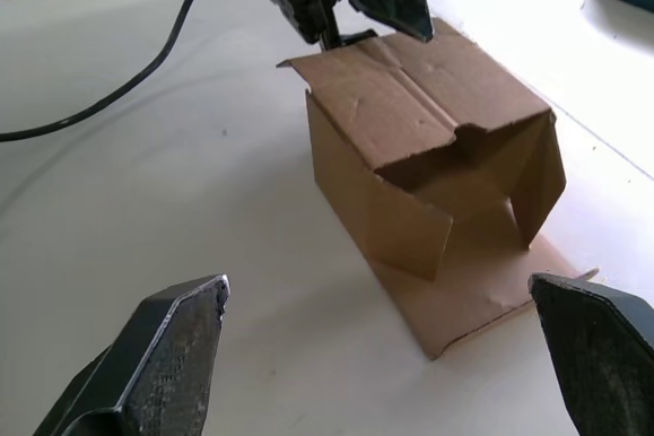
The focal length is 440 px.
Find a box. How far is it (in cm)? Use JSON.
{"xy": [419, 215], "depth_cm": 19.1}
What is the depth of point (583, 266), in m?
0.234
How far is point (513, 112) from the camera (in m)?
0.209
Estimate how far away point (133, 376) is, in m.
0.061
